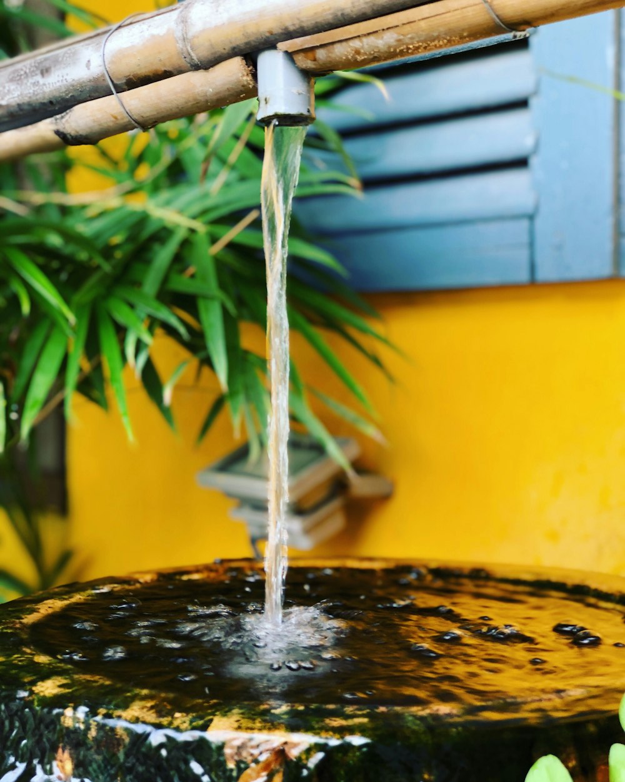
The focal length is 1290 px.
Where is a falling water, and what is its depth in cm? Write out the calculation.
Location: (277, 345)
Opposite edges: (277, 126), (277, 622)
Span in the image = 622 - 126 = 496 px
Actual span ≈ 41.5 cm
Depth = focal length * actual span / span in the image = 1290 * 41.5 / 496 = 107.9 cm
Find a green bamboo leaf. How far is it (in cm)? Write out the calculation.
Location: (210, 309)
Opposite edges: (199, 234), (224, 390)
Span in the image = sqrt((224 - 199)^2 + (390 - 234)^2) = 158 px
Actual span ≈ 16.8 cm
Depth = focal length * actual span / span in the image = 1290 * 16.8 / 158 = 137.2 cm
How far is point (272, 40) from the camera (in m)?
0.91
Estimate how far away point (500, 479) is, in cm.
147.2
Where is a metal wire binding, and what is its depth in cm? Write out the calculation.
Location: (109, 76)
Opposite edges: (114, 25), (137, 129)
Span in the image = sqrt((137 - 114)^2 + (129 - 25)^2) = 107 px
Actual span ≈ 8.1 cm
Depth = focal length * actual span / span in the image = 1290 * 8.1 / 107 = 97.7 cm
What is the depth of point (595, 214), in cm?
135.9
